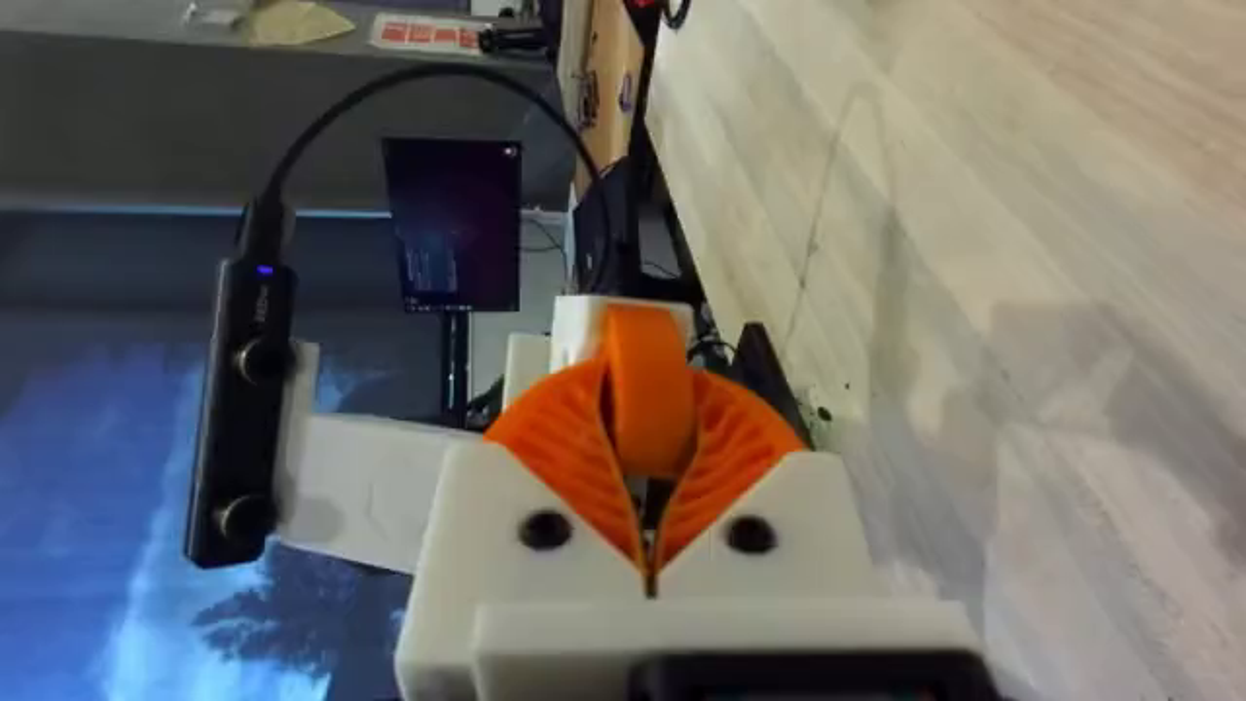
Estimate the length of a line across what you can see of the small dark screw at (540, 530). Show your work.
Physical span ≈ 1.1 cm
Edges: (518, 530), (571, 530)
Span in the image = 571 − 518 = 53 px
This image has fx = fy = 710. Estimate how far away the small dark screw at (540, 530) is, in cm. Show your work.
Depth = focal length × physical span / span in the image = 710 × 1.1 / 53 = 14.7 cm
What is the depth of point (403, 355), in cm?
278.2
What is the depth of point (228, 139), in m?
2.913
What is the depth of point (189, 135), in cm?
287.9
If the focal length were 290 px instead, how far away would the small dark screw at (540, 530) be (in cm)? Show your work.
Depth = focal length × physical span / span in the image = 290 × 1.1 / 53 = 6.0 cm
